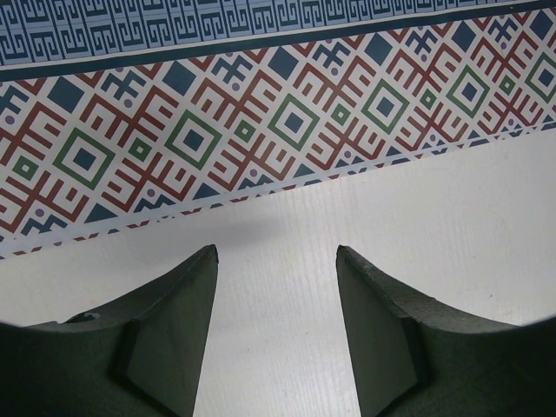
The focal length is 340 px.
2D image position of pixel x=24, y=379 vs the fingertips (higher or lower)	Lower.
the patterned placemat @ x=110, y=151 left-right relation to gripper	Left.
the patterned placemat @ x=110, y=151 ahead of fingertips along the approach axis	2.7in.
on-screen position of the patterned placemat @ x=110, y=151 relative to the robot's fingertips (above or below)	Above.
